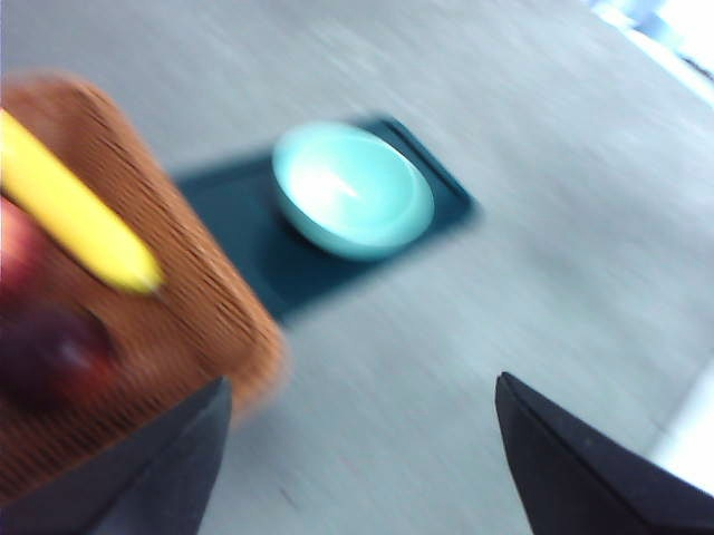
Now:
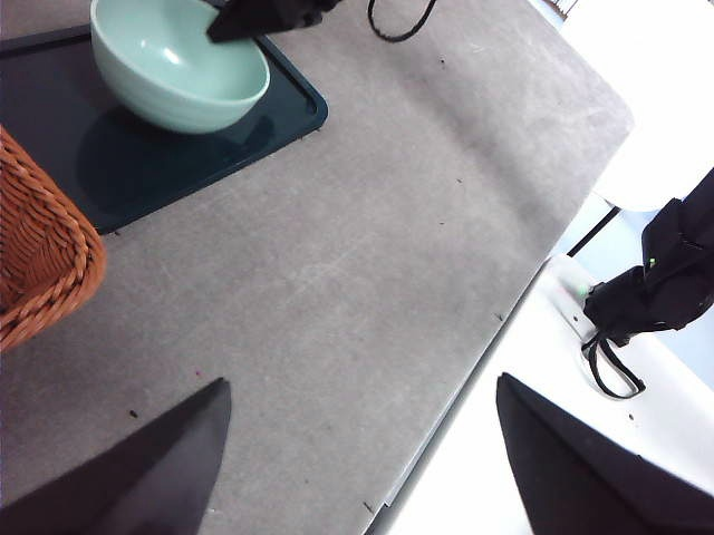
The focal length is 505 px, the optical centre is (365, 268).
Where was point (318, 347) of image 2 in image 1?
[466, 451]
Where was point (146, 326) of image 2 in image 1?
[304, 412]
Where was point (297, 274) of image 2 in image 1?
[447, 371]
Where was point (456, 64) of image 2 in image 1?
[616, 160]
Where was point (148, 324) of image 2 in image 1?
[306, 411]
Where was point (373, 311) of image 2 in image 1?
hidden
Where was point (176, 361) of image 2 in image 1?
[328, 450]
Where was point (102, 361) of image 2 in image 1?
[264, 443]
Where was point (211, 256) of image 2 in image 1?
[365, 348]
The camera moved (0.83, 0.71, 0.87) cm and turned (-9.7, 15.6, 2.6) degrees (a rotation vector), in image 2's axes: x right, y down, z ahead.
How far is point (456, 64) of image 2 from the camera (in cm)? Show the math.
Same point in image 1: (616, 160)
Lens distortion: small
With the camera's turn undone = (616, 160) rotated by (9.7, -15.6, -2.6) degrees = (463, 72)
Shift in y = 72 - 64 = 8 px, too small to triangulate
Estimated depth ≈ 66.7 cm
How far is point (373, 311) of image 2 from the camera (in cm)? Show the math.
Same point in image 1: hidden, so can't triangulate
Estimated depth ≈ 41.2 cm
